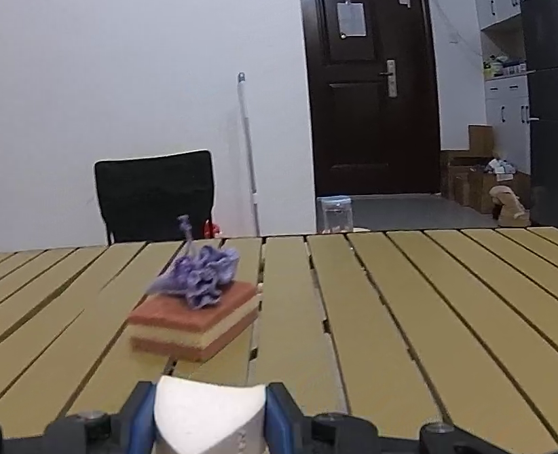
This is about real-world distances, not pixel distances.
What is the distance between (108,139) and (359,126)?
2693 millimetres

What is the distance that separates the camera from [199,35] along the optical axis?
184.0 cm

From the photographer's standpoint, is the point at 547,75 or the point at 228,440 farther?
the point at 547,75

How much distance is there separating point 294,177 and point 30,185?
1.091 metres

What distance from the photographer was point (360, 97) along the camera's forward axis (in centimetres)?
413.7

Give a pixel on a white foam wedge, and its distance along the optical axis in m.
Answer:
(206,434), 0.117 m

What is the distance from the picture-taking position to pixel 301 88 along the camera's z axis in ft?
6.188

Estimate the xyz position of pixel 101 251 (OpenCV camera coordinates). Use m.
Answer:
(-0.272, 0.035, 0.744)

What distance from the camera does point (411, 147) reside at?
165.78 inches

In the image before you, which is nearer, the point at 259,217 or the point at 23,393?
the point at 23,393

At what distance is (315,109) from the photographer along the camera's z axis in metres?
4.146

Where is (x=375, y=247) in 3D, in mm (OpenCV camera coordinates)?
(131, 26, 674)

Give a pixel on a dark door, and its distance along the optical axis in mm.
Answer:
[373, 71], 4099 mm

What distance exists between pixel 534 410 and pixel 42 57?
208.9 cm

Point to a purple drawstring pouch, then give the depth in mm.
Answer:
(199, 278), 374 mm

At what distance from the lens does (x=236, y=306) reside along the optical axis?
16.14 inches

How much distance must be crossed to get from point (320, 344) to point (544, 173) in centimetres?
291.0

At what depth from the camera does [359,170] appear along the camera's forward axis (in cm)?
425.0

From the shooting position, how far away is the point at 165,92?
1.879m
